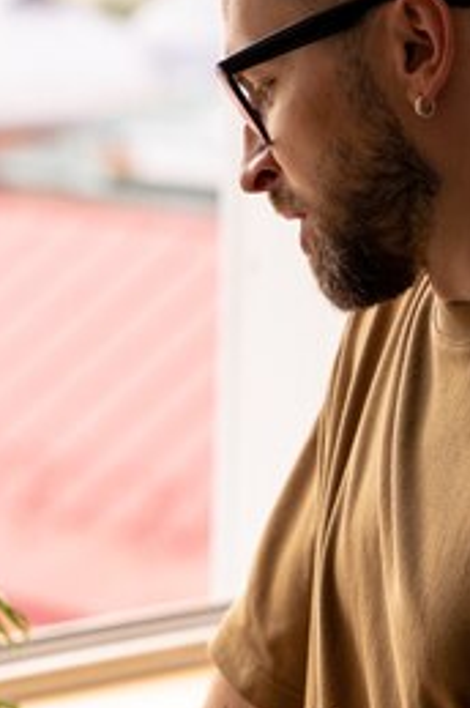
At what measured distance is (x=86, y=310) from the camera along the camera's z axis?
7668 mm

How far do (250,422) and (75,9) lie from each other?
389 cm

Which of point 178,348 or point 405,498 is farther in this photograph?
point 178,348

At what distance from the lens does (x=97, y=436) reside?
8770 millimetres

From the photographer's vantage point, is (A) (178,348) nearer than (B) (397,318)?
No

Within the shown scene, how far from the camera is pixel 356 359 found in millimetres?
1606

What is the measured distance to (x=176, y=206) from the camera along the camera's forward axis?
7481mm

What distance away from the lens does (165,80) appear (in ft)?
17.6

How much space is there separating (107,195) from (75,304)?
0.38m

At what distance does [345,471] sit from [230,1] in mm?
329

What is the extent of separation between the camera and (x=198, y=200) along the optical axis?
7.35 meters

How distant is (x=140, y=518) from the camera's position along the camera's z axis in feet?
26.8

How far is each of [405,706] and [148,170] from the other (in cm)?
610

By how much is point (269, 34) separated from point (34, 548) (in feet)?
20.0

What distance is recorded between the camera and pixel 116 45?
6751 mm

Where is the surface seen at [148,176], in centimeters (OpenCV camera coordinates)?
(-27, -56, 745)

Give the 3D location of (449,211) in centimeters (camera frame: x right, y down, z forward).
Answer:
(13, -9, 143)

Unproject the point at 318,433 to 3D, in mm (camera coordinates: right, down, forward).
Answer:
(59, 56, 1653)

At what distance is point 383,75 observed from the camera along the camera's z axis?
1423 millimetres

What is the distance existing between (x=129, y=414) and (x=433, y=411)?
7.46 metres
